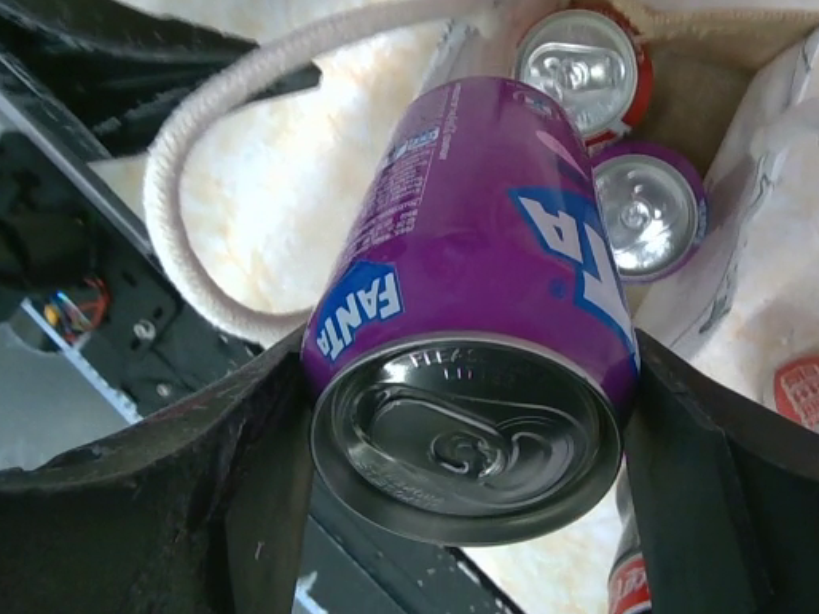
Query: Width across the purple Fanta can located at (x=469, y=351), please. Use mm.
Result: 56 mm
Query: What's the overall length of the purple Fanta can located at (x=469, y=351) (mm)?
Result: 108 mm
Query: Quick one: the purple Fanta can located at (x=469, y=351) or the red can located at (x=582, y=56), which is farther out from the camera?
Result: the red can
